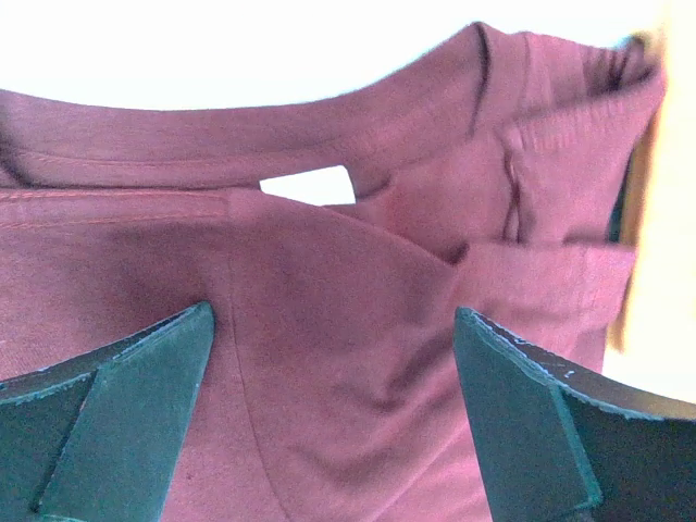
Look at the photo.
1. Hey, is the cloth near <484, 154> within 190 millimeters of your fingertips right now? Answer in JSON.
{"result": true}
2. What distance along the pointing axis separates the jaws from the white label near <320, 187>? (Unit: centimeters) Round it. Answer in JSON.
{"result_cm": 4}
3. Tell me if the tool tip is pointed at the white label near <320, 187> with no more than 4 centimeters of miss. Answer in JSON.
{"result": true}
